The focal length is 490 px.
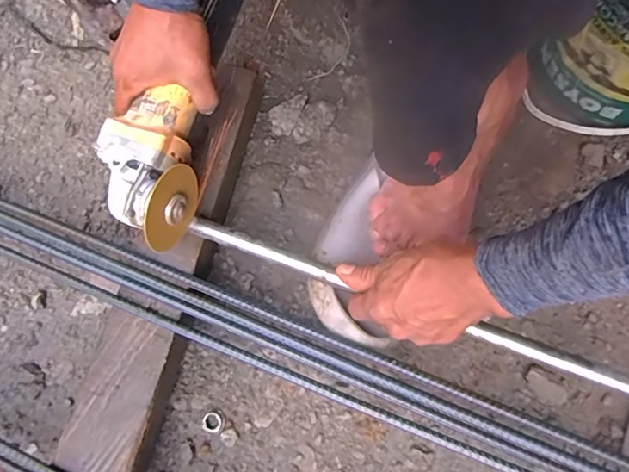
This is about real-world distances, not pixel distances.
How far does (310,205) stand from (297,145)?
0.083 metres

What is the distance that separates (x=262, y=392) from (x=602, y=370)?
316 millimetres

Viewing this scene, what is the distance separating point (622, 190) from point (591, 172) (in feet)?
1.072

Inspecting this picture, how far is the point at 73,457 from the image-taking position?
44.6 centimetres

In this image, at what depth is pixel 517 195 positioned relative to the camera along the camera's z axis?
1.821 ft

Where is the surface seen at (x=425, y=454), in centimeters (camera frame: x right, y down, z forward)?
(11.2, 22.0, 49.1)

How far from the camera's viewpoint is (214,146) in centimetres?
50.9

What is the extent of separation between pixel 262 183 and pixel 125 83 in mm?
181

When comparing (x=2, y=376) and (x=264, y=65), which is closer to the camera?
(x=2, y=376)

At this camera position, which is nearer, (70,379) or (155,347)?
(155,347)

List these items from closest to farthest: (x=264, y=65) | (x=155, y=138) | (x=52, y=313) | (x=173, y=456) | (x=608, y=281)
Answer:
(x=608, y=281), (x=155, y=138), (x=173, y=456), (x=52, y=313), (x=264, y=65)

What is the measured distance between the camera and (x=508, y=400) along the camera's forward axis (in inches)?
19.68

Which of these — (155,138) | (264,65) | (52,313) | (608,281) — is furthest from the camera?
(264,65)

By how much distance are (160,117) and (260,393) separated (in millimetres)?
291

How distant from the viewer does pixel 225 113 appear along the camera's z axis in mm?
512

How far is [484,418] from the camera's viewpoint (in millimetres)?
494

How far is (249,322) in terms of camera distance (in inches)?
20.20

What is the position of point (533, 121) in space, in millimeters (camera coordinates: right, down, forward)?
(260, -135, 576)

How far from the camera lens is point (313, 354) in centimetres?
51.3

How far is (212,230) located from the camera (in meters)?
0.486

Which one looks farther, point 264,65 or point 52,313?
point 264,65

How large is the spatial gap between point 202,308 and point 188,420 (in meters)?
0.121

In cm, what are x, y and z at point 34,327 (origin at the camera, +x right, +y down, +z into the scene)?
(-31.4, 10.3, 55.2)
